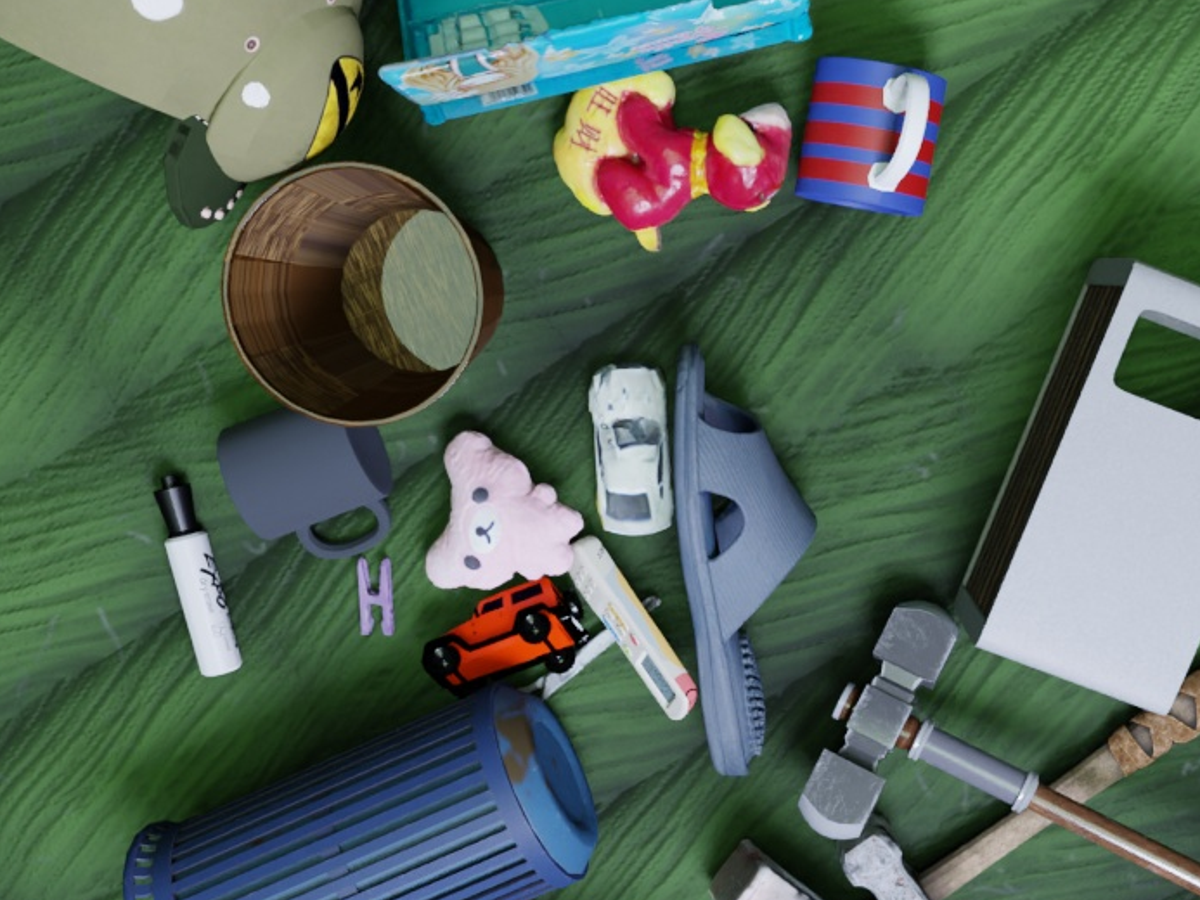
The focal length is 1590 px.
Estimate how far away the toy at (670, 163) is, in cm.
91.9
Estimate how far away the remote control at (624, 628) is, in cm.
96.3
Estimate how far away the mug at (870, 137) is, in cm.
89.0
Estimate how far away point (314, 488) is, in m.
0.920
